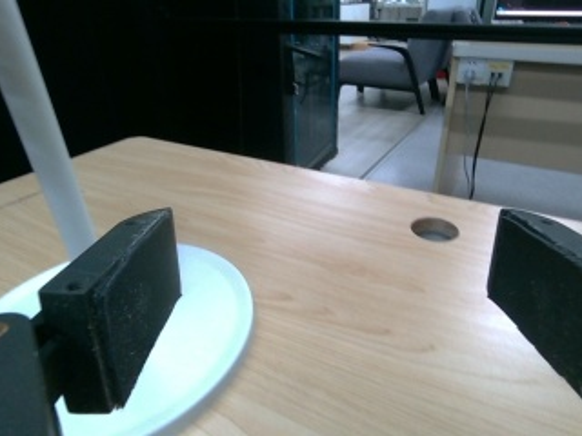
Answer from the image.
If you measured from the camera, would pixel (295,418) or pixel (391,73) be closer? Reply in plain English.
Looking at pixel (295,418) and pixel (391,73), what sits nearer the lens is pixel (295,418).
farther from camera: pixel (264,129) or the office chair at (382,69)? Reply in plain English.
Out of pixel (264,129) and the office chair at (382,69), the one further from the camera is the office chair at (382,69).
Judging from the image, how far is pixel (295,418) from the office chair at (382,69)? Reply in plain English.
Pixel (295,418) and the office chair at (382,69) sit about 307 cm from each other.
